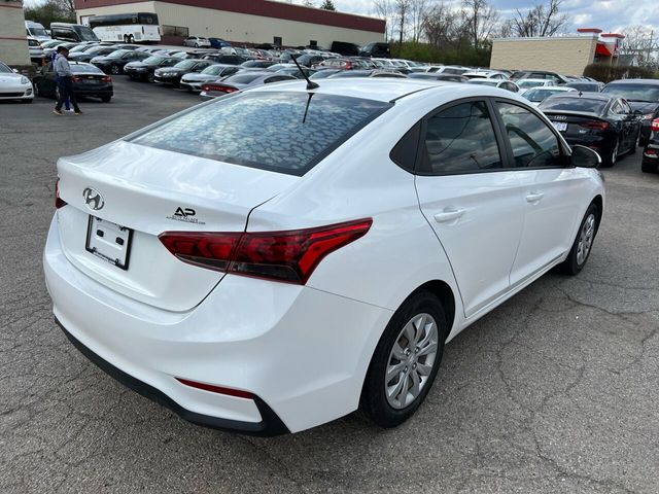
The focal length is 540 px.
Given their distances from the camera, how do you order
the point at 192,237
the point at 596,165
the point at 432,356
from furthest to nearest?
the point at 596,165, the point at 432,356, the point at 192,237

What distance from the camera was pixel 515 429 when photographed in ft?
9.18

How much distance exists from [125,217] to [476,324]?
2673mm

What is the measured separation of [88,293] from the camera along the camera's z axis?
95.0 inches

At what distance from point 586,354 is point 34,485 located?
10.7ft

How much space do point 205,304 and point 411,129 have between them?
1360 millimetres

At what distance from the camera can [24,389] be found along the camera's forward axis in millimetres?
2969

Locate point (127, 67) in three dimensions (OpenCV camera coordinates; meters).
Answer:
(-10.80, -9.59, 28.70)

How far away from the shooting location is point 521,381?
3.25m

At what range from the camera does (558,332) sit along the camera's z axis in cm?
387

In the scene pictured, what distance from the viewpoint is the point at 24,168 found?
8320 millimetres

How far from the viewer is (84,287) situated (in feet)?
8.04

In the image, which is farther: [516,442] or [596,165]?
[596,165]

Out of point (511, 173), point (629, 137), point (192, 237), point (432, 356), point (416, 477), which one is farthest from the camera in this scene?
point (629, 137)

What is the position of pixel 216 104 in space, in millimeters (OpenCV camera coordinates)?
(-702, -887, 3348)

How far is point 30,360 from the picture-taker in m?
3.24

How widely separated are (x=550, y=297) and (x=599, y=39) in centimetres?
5472

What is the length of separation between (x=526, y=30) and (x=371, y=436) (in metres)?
83.7

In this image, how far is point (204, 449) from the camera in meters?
2.59

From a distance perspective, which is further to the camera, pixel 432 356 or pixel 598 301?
pixel 598 301

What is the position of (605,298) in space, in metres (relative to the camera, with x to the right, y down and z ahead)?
(2.31, 0.43, 4.49)

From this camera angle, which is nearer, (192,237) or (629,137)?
(192,237)

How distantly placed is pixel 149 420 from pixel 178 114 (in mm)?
1846
